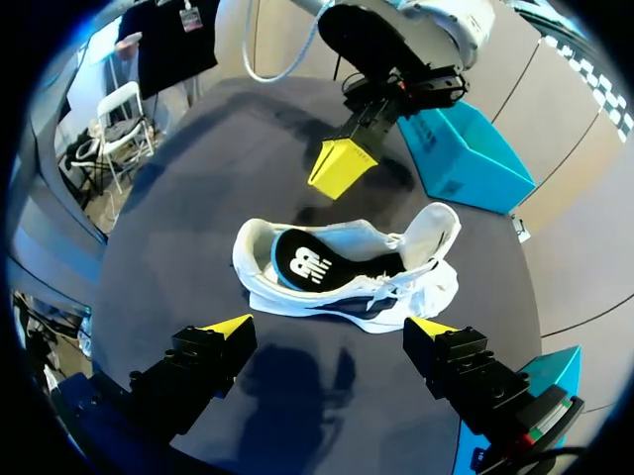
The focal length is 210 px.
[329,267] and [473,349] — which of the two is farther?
[329,267]

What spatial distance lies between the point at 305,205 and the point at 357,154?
22.1 cm

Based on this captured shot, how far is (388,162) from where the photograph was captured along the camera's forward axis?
418mm

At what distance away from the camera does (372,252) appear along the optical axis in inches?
9.05

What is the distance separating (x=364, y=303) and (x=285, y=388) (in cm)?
14.5

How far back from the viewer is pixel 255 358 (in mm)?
215

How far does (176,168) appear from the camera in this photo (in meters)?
0.324

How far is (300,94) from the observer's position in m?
0.525

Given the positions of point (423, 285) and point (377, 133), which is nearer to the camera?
point (377, 133)

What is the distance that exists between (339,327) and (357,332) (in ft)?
0.082

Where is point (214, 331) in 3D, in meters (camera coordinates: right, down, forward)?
(-0.051, 0.038, 0.075)

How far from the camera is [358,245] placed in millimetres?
226

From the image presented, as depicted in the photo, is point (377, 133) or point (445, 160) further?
point (445, 160)

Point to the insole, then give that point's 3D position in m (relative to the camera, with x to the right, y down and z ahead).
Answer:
(302, 260), at (-0.027, 0.016, 0.195)

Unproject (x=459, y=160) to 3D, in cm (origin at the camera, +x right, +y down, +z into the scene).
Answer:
(22.8, -14.7, 29.8)

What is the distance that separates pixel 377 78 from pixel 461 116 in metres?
0.656

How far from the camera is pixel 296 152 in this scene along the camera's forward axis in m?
0.384

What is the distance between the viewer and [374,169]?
39.8 cm
